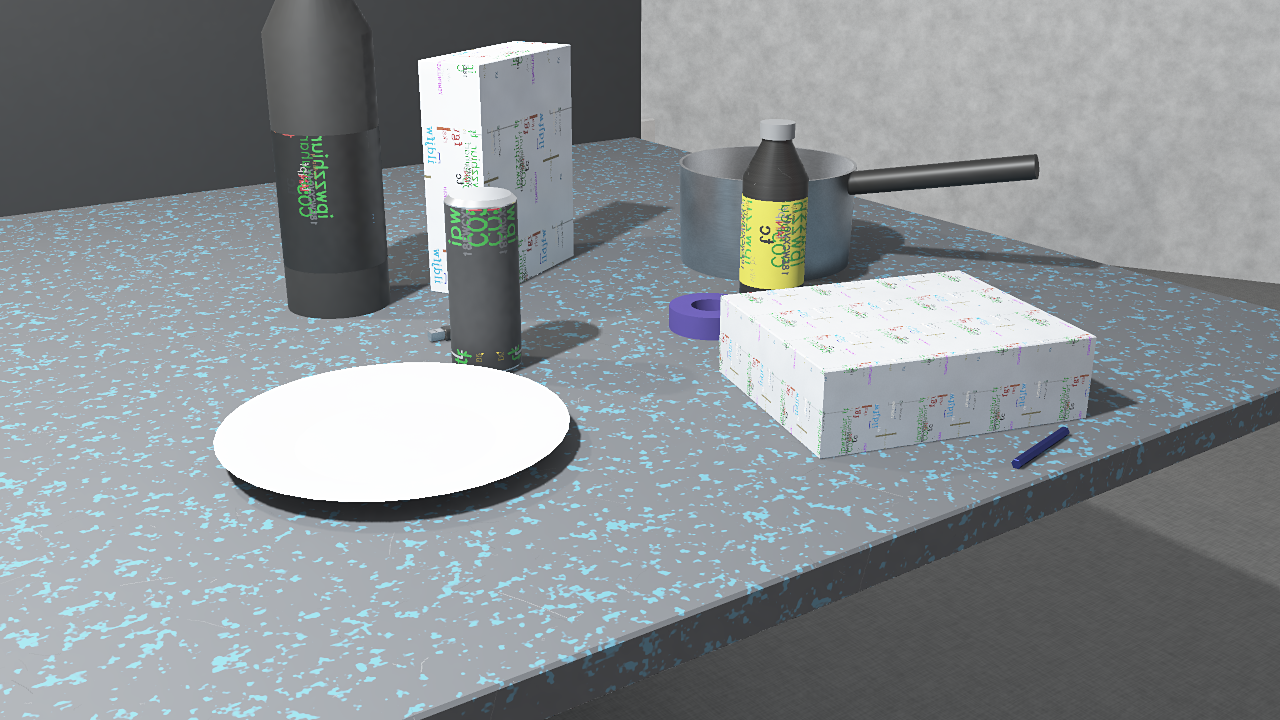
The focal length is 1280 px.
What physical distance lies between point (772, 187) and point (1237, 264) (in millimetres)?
3173

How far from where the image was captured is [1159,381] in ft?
3.115

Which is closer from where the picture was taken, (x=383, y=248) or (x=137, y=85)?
(x=383, y=248)

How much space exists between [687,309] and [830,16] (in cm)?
322.0

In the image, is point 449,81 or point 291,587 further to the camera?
point 449,81

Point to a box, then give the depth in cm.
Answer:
(501, 144), 111.0 cm

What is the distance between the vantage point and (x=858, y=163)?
4.153 metres

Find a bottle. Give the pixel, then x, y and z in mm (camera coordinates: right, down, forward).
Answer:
(774, 212), at (115, -126, 1089)

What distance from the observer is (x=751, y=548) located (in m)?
0.709

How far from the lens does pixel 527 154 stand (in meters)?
1.153

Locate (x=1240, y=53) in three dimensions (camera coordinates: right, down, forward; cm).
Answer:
(169.4, -86.5, 360.4)

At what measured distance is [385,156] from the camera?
164.8cm

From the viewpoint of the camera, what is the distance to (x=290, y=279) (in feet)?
3.557

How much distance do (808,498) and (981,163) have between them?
0.488 meters

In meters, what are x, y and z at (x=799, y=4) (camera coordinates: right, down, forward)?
(0.508, -1.132, 4.067)

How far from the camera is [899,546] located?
729 mm

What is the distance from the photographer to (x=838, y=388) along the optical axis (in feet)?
2.641

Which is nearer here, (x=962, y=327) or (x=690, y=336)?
(x=962, y=327)

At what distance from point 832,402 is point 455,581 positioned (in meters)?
0.271
